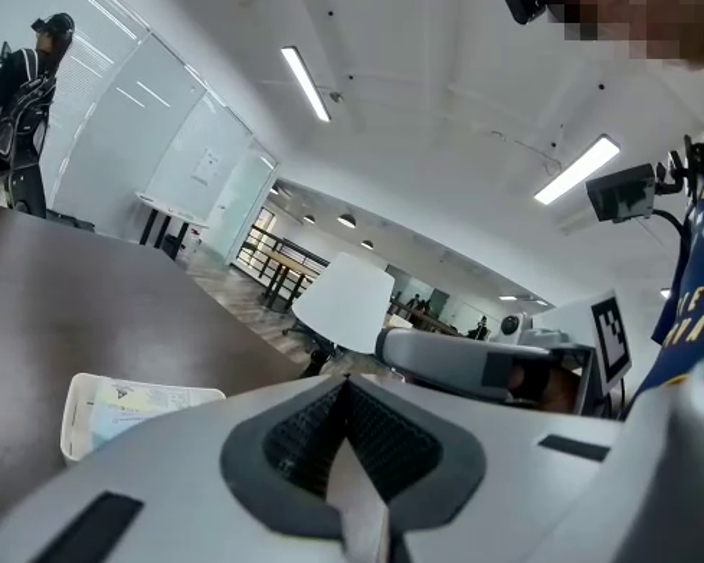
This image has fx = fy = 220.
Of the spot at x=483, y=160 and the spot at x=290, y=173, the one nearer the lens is the spot at x=483, y=160.
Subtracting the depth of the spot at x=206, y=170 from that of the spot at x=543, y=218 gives 1.4 feet.
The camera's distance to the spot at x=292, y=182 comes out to 12.6 feet.
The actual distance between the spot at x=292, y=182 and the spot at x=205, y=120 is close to 6.3 feet.
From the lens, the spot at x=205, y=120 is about 6.9 feet away.
